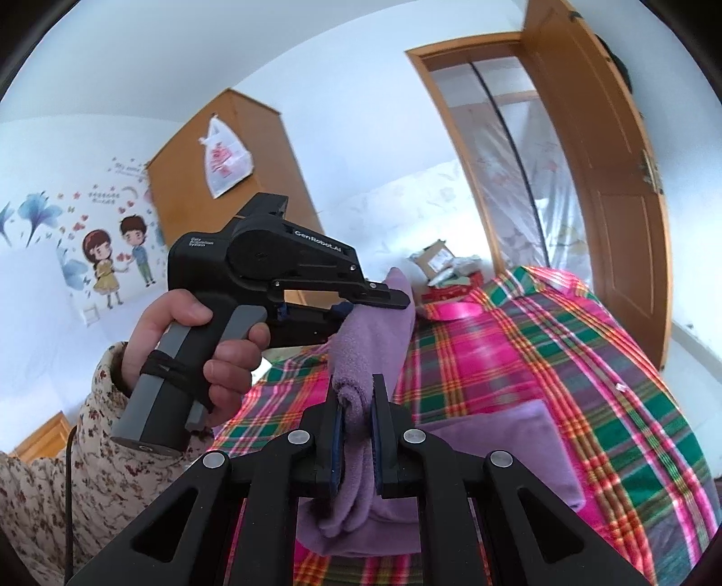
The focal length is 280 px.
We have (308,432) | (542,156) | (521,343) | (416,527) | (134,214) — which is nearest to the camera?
(308,432)

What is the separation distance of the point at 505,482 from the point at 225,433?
0.551m

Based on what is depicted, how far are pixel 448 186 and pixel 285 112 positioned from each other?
47.92 inches

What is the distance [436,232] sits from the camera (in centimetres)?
157.2

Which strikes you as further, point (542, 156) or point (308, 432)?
point (542, 156)

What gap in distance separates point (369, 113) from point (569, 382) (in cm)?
174.7

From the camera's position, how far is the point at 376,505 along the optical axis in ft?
0.693

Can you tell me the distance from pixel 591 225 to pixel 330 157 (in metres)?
1.833

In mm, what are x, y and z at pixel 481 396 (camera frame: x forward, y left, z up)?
(330, -160, -114)

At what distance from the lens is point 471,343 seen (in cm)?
46.9

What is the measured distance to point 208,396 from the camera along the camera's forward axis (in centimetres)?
11.7

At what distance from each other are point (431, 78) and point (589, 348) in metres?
1.744

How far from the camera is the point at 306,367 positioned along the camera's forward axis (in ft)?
2.131

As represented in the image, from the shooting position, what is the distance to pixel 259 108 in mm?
1264

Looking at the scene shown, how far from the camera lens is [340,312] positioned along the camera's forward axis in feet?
0.704

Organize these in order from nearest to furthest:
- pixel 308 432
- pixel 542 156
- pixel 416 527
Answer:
pixel 308 432 < pixel 416 527 < pixel 542 156

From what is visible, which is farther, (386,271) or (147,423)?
(386,271)

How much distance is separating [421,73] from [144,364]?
75.88 inches

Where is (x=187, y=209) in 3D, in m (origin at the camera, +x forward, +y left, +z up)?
(1.269, 0.967, 0.562)

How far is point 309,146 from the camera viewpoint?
1.572 meters

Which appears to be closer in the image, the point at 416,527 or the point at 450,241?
the point at 416,527

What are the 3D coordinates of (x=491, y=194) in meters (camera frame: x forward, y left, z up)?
(1.633, -0.903, 0.790)

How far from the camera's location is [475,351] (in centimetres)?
43.8
